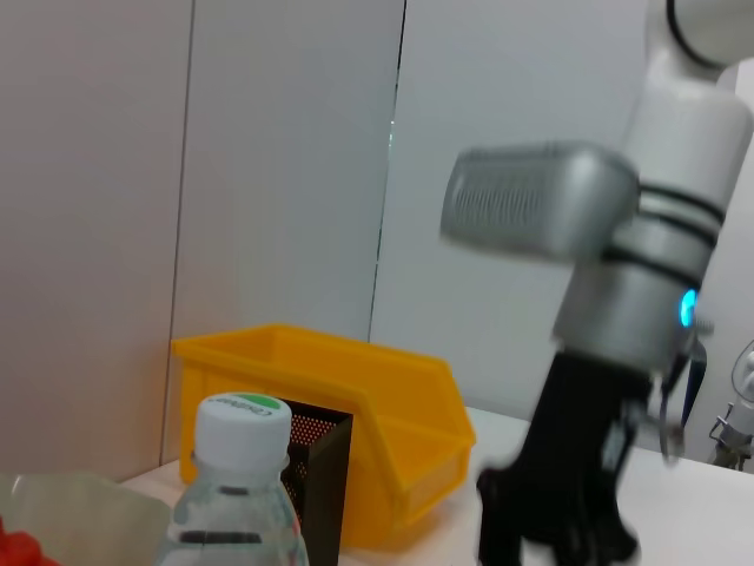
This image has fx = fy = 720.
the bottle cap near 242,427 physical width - 1.2 inches.
